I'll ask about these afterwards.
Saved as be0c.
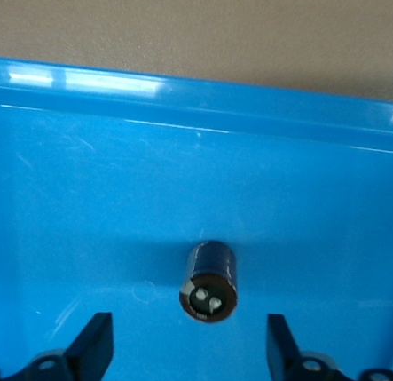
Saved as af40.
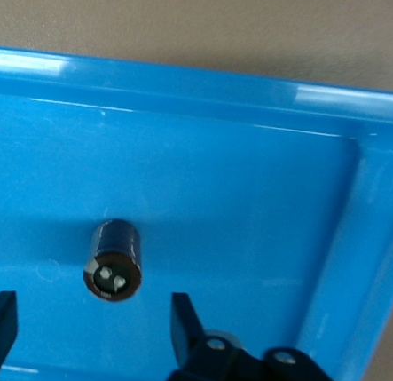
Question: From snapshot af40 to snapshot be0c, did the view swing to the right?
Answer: no

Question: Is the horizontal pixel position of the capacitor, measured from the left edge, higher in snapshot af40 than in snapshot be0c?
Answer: no

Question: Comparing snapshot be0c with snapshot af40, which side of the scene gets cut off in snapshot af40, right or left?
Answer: left

